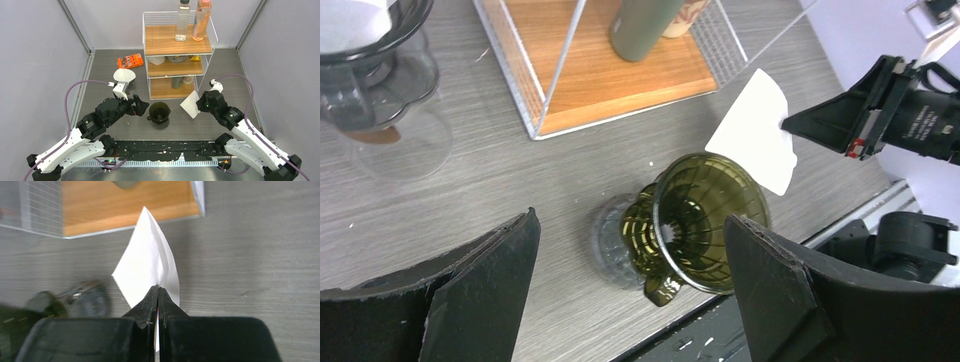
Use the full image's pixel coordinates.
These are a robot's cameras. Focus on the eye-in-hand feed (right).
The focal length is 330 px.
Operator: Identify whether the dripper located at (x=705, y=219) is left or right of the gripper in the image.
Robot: Compared with the jaws, the dripper located at (x=705, y=219) is off to the right.
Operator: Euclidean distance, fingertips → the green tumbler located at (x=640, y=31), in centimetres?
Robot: The green tumbler located at (x=640, y=31) sits 31.8 cm from the gripper's fingertips.
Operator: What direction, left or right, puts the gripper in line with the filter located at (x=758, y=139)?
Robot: To reach the filter located at (x=758, y=139), the hand has to go right.
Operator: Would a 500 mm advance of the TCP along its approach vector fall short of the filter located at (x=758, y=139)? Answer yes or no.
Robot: No
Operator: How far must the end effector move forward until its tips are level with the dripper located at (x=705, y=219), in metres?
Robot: Along the tool axis, the dripper located at (x=705, y=219) sits beyond the tool tip by 0.083 m.
